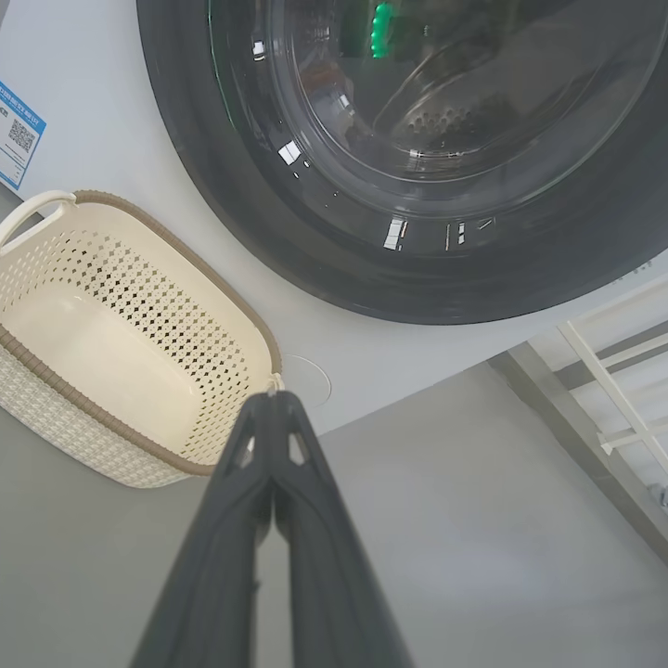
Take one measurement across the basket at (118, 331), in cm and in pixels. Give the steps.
True size ≈ 23.3 cm
Edges: (37, 433), (185, 248)
Apparent size = √((185 − 37)² + (433 − 248)²) = 237 px
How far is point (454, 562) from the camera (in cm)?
77.9
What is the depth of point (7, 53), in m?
0.41
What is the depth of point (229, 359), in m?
0.54
